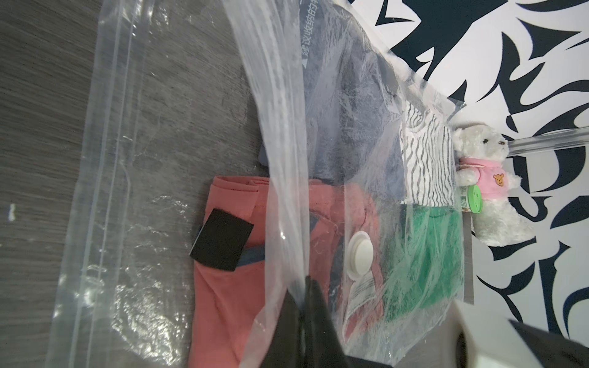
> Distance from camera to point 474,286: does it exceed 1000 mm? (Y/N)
N.
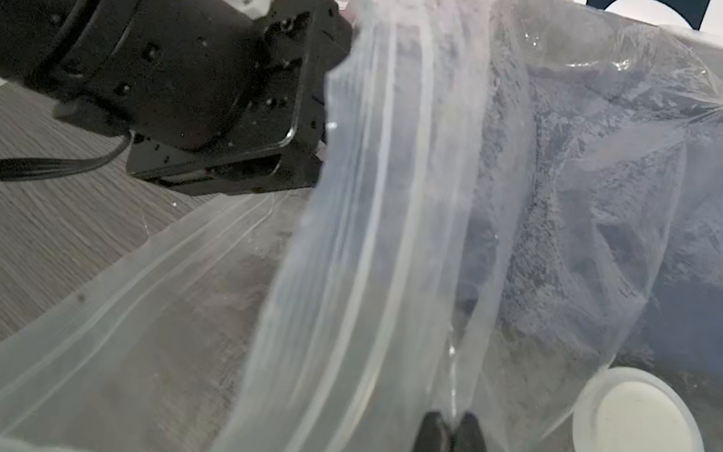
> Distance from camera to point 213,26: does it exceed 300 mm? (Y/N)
N.
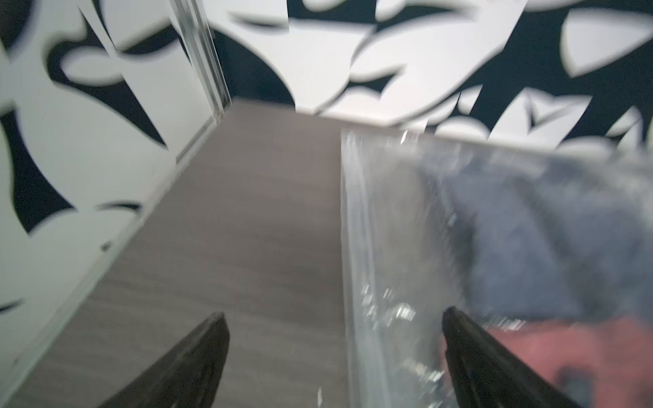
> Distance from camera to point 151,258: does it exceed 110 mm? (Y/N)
Y.
